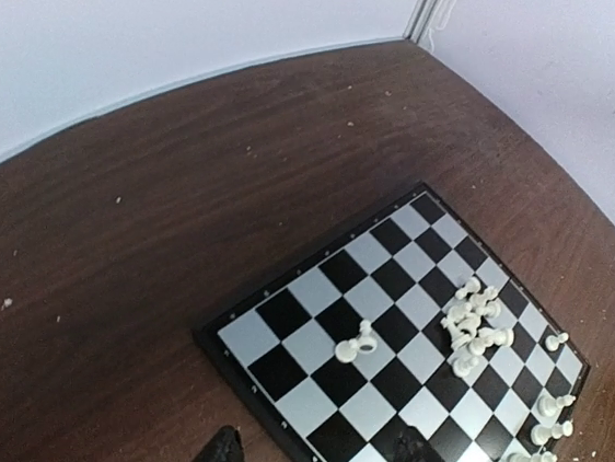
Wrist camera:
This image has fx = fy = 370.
Pick the farther one: the spot at pixel (555, 65) or the spot at pixel (246, 246). The spot at pixel (555, 65).
I need to know: is the spot at pixel (155, 284) nearer the camera than the spot at pixel (581, 18) is? Yes.
Along the viewing direction, how far away is the spot at pixel (384, 214)? Round it. Approx. 34cm.
